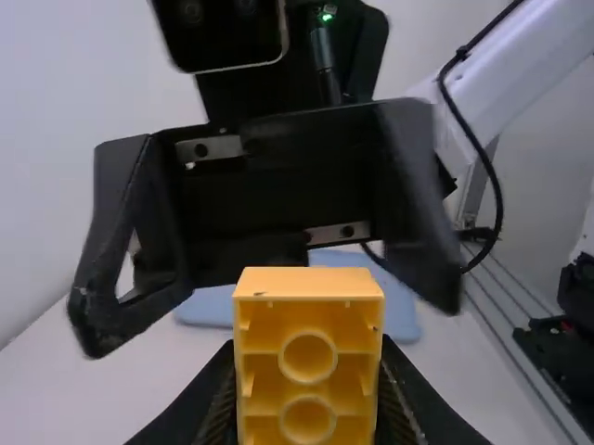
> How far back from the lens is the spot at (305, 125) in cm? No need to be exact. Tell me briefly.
The spot at (305, 125) sits about 14 cm away.
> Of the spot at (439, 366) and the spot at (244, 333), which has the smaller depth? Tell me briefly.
Should be the spot at (244, 333).
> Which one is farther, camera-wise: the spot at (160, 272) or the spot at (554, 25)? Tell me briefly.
The spot at (554, 25), I'd say.
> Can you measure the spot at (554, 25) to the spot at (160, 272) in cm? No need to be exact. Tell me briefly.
Straight line: 28 cm.
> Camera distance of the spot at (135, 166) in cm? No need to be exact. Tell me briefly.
Around 11 cm.
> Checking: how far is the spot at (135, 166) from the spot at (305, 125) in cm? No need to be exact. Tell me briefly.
6 cm
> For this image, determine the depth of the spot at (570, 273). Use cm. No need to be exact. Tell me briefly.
39 cm or so.
